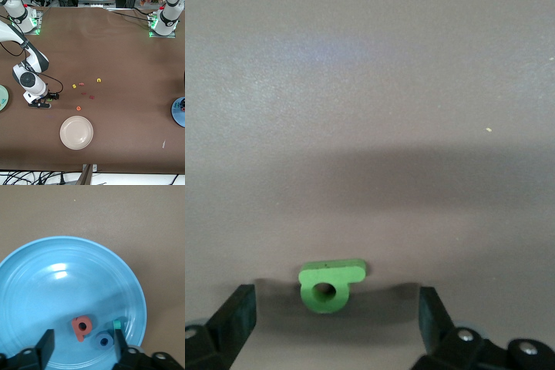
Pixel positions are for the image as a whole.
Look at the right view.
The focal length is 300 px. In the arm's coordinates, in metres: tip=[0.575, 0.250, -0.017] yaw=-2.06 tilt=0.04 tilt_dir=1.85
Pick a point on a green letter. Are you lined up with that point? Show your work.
Green letter: at (329, 283)
Where the gripper would land: (339, 294)
Offset right in the image ≈ -0.005 m
Offset up in the image ≈ 0.012 m
Image right, in the arm's axes = (cos(yaw), sin(yaw)) = (cos(-2.06), sin(-2.06)) = (-0.470, -0.883)
Image up, in the arm's axes = (-sin(yaw), cos(yaw)) = (0.883, -0.470)
Move = offset right × image right + offset up × image up = -0.005 × (-0.470, -0.883) + 0.012 × (0.883, -0.470) = (0.013, -0.001) m
New position = tip + move = (0.575, 0.250) + (0.013, -0.001) = (0.588, 0.249) m
Length of the move = √(0.013² + (-0.001)²) = 0.013 m
Lined up (within 0.02 m)? 0.013 < 0.02, so yes
